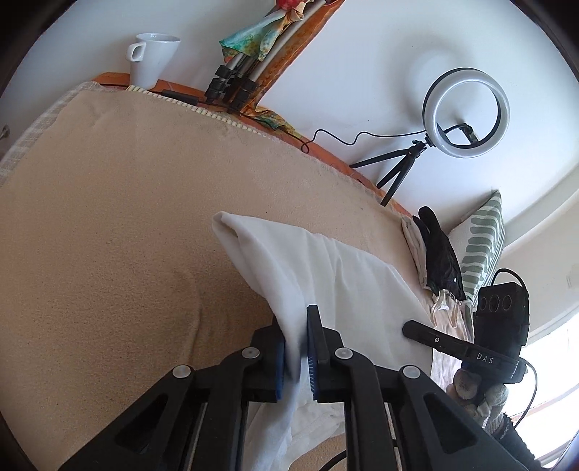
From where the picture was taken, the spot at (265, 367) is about 0.072m away.
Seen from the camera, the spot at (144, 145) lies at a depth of 0.188m.
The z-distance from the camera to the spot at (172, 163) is 0.203m.
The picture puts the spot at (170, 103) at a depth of 0.242m.
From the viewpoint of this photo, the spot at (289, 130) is 0.422m away.
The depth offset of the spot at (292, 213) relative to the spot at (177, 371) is 0.223m.
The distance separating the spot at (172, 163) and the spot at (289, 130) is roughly 0.297m.
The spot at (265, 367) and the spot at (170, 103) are 0.357m apart.
